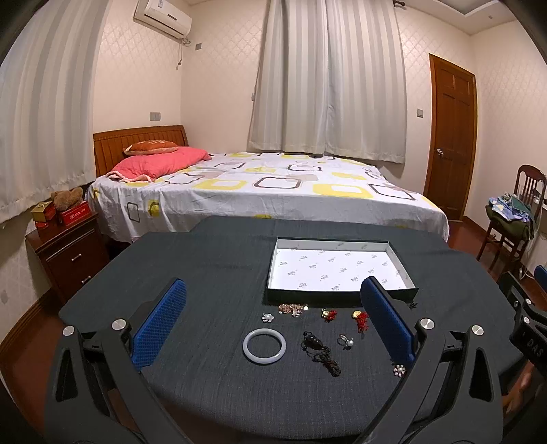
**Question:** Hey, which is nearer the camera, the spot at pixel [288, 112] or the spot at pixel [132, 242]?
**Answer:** The spot at pixel [132, 242].

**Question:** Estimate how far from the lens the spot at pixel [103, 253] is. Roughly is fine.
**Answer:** 95 cm.

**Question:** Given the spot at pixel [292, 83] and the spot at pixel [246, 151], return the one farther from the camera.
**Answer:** The spot at pixel [246, 151].

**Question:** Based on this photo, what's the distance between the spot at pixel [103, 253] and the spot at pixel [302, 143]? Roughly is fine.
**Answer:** 195 cm.

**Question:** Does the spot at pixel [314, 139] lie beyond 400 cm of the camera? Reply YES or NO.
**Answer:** NO.

